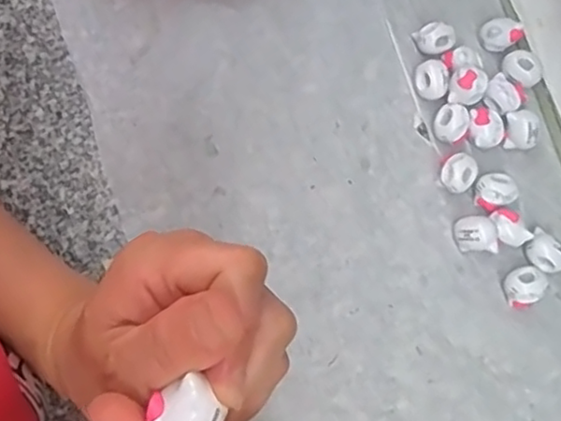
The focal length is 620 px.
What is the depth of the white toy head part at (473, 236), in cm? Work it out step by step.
Endpoints: (452, 235), (497, 235)
Actual size ≈ 2.8 cm
Apparent size = 497 − 452 = 45 px
Depth = focal length × actual size ÷ apparent size = 620 × 2.8 ÷ 45 = 38.6 cm
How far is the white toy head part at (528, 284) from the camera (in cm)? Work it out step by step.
Endpoints: (501, 285), (549, 285)
Actual size ≈ 3.0 cm
Apparent size = 549 − 501 = 48 px
Depth = focal length × actual size ÷ apparent size = 620 × 3.0 ÷ 48 = 38.8 cm
